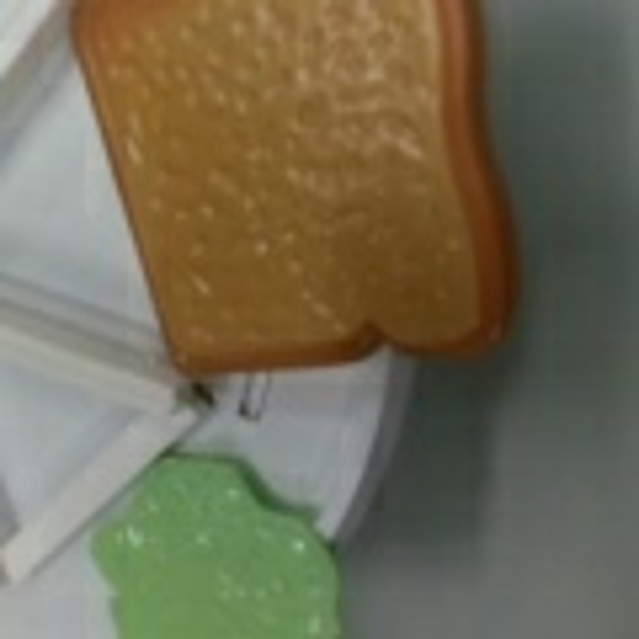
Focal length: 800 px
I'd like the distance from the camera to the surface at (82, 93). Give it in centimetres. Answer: Around 18.3cm.
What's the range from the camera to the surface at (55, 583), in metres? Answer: It's about 0.232m away.
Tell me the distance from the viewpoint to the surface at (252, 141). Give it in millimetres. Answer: I'd say 159mm.
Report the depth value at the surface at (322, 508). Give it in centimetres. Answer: Approximately 20.0cm.
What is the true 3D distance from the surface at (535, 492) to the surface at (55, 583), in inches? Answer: They're about 6.2in apart.
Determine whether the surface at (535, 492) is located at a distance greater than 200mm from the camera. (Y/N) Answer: Y
